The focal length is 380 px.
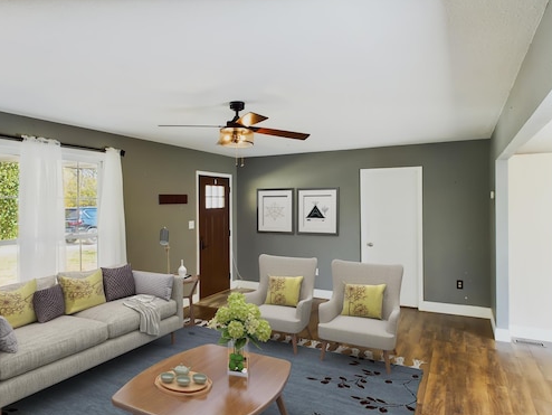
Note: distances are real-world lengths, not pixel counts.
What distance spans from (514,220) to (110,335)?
462cm

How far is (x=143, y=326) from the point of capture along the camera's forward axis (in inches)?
146

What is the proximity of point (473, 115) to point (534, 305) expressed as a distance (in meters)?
2.36

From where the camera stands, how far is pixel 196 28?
2013 millimetres

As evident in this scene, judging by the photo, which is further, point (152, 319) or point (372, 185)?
point (372, 185)

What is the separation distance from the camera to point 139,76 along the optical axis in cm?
273

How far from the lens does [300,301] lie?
14.1 ft

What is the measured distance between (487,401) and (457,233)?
9.59 ft

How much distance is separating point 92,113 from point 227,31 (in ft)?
7.64

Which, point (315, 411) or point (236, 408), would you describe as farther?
point (315, 411)

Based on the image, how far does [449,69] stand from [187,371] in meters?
2.70

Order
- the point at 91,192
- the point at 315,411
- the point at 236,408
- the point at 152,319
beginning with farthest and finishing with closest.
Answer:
the point at 91,192
the point at 152,319
the point at 315,411
the point at 236,408

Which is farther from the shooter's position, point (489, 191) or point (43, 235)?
point (489, 191)

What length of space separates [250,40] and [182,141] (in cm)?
340

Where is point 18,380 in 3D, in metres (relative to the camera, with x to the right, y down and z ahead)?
(-1.87, 1.25, 2.62)

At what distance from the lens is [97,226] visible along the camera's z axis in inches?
180

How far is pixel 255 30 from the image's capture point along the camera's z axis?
2046 millimetres

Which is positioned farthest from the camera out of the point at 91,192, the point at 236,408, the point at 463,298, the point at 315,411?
the point at 463,298

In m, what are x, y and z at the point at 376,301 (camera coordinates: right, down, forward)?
(1.03, 0.97, 3.95)

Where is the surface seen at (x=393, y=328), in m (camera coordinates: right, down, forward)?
(1.09, 1.13, 3.55)

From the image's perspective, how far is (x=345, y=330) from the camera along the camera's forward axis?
3.67m

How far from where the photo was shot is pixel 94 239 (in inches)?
180

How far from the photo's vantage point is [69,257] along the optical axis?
14.1 ft
